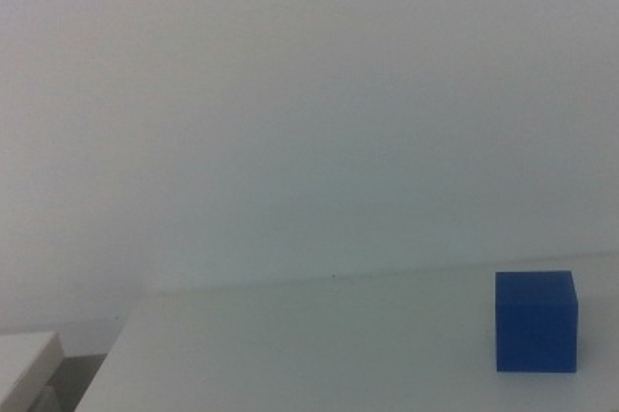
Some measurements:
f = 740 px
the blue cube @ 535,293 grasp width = 5.0 centimetres
